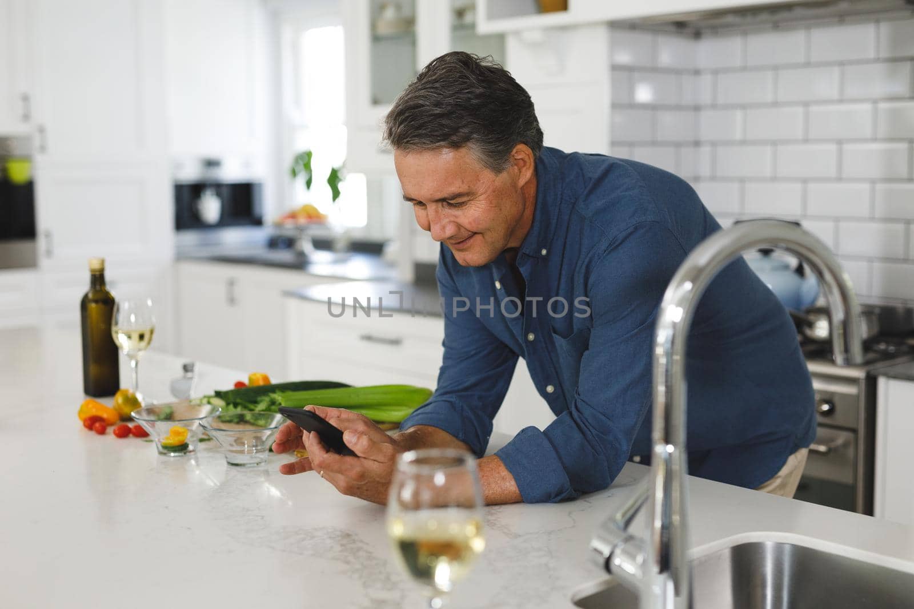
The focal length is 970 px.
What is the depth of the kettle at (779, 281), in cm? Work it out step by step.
Edges: (761, 248), (812, 306)
Real span ≈ 22.9 cm
Span in pixels = √((812 − 761)² + (306 − 248)²) = 77 px
Depth = focal length × real span ÷ span in pixels = 970 × 22.9 ÷ 77 = 288.5 cm
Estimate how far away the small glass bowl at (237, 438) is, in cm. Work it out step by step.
Edges: (200, 422), (283, 422)
Real span ≈ 14.1 cm
Span in pixels = 283 − 200 = 83 px
Depth = focal length × real span ÷ span in pixels = 970 × 14.1 ÷ 83 = 164.8 cm
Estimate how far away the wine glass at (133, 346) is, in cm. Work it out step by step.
Edges: (140, 297), (140, 404)
Real span ≈ 22.5 cm
Span in pixels = 404 − 297 = 107 px
Depth = focal length × real span ÷ span in pixels = 970 × 22.5 ÷ 107 = 204.0 cm
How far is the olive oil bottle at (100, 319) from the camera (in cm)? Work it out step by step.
Edges: (96, 257), (102, 397)
Real span ≈ 31.5 cm
Span in pixels = √((102 − 96)² + (397 − 257)²) = 140 px
Depth = focal length × real span ÷ span in pixels = 970 × 31.5 ÷ 140 = 218.2 cm
